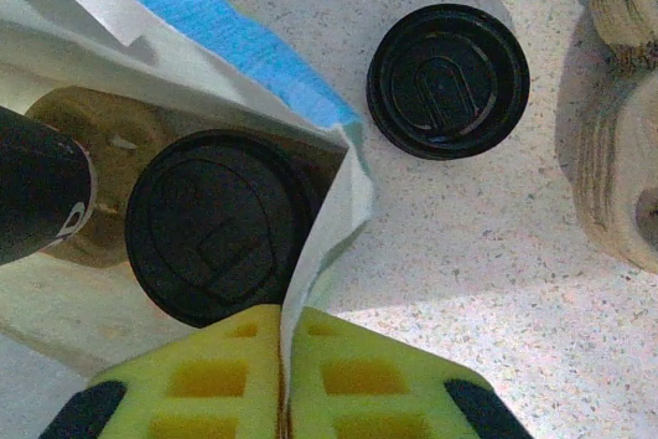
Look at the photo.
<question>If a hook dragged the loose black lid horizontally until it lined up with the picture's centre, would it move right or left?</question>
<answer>left</answer>
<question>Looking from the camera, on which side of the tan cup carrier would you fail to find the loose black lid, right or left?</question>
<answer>left</answer>
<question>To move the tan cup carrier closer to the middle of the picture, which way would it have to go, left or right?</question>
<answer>right</answer>
